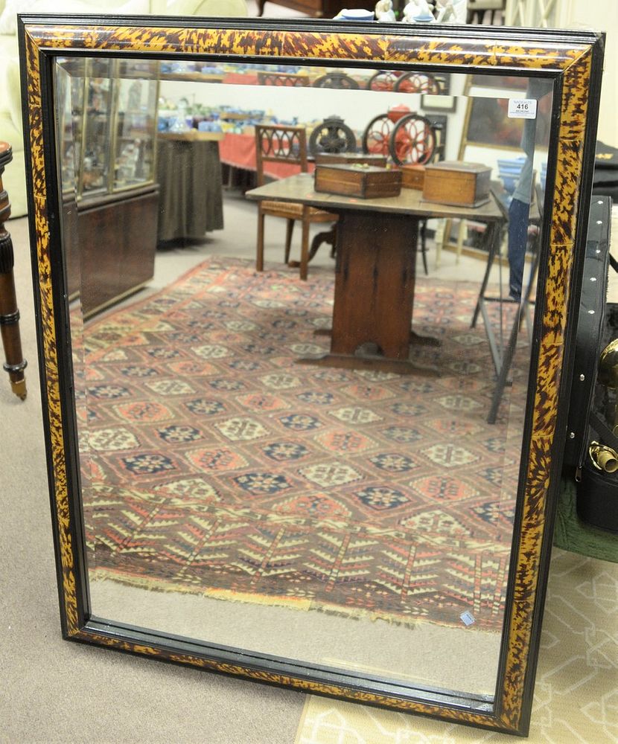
I'd like the distance from the camera to the faux tortoiseshell painted frame.
(a) 2.01 m
(b) 1.00 m
-> (a) 2.01 m
Out of point 176,33 and point 427,214, which is closer in?
(a) point 427,214
(b) point 176,33
-> (b) point 176,33
Point 193,29 is how far from the camera?
(a) 0.95 m
(b) 2.01 m
(c) 4.27 m
-> (b) 2.01 m
Estimate the real-world distance between point 176,33 and the faux tortoiseshell painted frame at 550,322.
(a) 1.24 m
(b) 1.99 m
(c) 0.77 m
(d) 3.20 m
-> (c) 0.77 m
